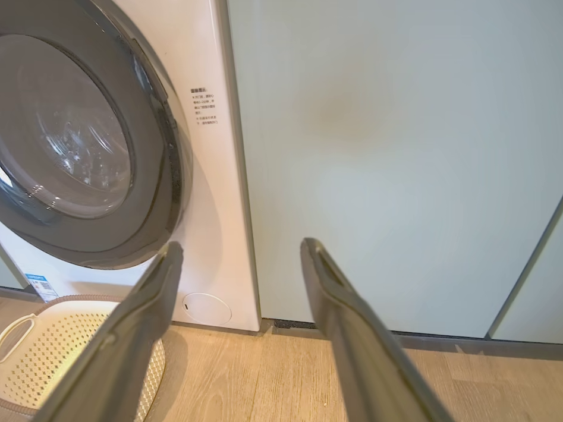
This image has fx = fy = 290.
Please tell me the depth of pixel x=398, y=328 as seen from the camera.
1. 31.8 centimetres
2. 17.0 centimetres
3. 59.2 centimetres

3

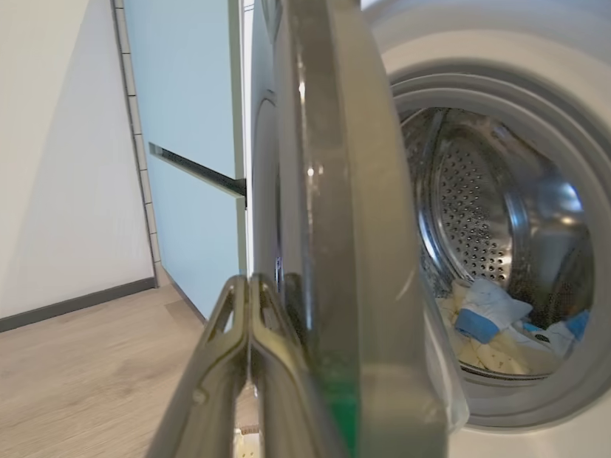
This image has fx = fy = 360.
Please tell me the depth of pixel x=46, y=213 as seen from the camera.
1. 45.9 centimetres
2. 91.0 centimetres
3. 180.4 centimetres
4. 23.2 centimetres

2

